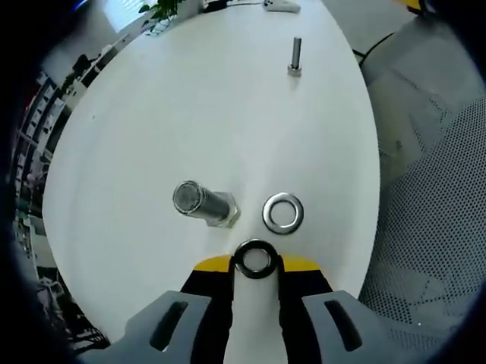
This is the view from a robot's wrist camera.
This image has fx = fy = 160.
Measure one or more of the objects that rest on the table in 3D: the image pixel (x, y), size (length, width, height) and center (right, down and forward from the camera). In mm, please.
- silver metal bolt: [190, 199], [26, 25, 69], [-21, 19, 114] mm

